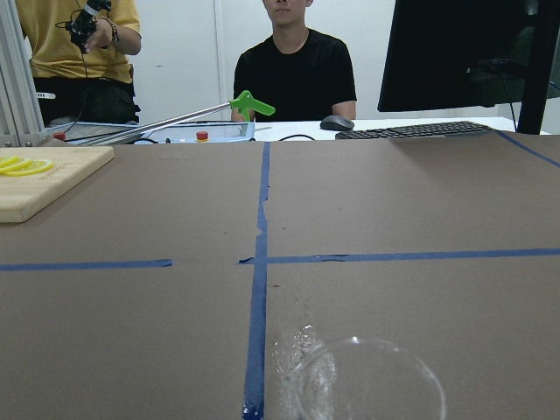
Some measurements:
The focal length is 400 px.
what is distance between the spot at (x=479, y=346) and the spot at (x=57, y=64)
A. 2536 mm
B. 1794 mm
B
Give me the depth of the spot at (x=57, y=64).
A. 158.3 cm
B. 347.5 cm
A
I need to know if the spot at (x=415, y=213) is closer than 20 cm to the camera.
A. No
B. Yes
A
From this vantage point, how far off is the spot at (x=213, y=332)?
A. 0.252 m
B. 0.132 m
A
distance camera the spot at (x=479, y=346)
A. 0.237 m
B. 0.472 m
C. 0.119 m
A
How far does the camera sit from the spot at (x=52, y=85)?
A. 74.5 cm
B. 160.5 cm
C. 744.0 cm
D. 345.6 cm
B
